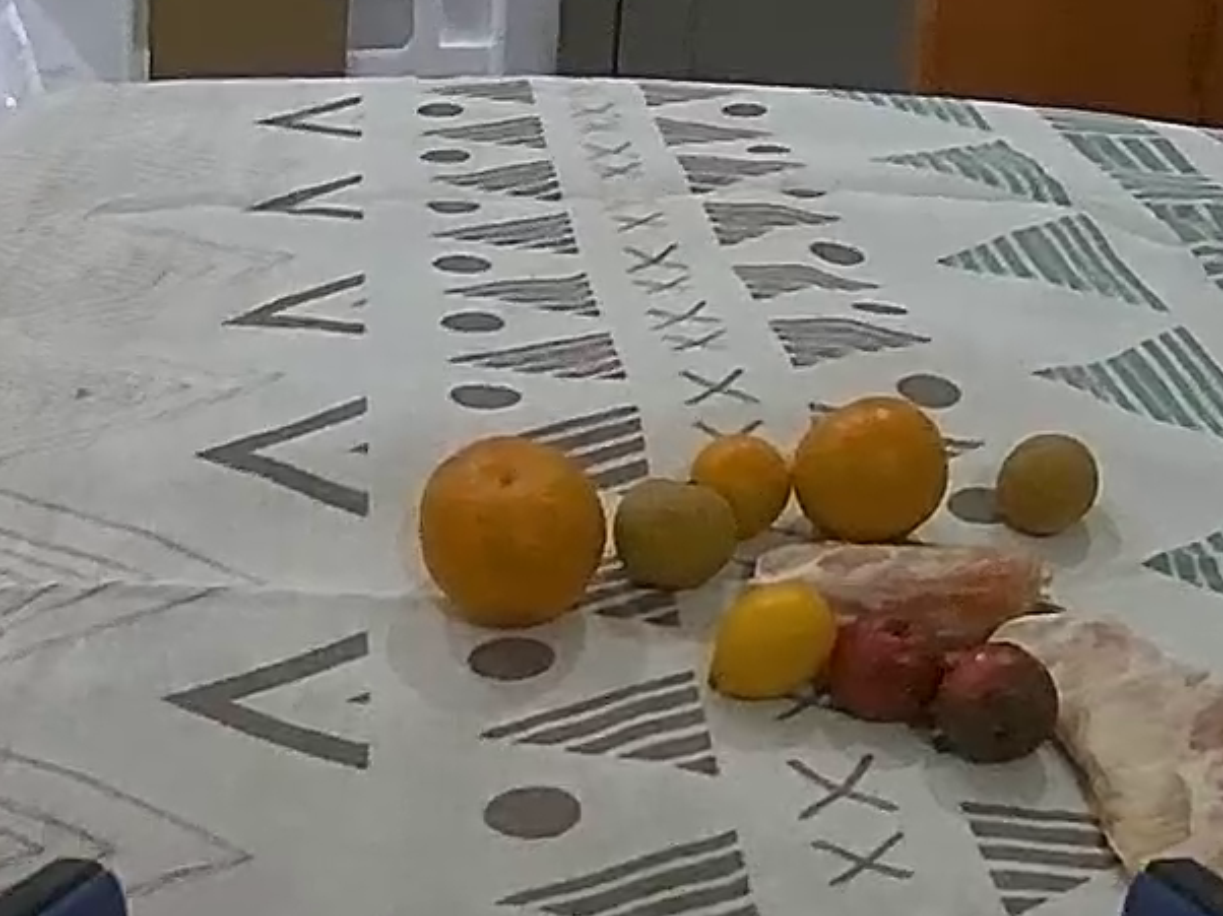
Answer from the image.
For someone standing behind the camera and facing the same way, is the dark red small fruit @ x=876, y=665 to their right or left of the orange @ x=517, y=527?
right
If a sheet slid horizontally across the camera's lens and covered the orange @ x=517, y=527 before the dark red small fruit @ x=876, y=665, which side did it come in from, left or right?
left
